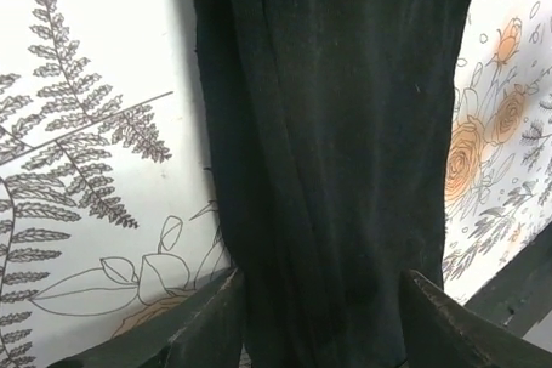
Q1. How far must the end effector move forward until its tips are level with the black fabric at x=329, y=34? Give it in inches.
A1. 0.9

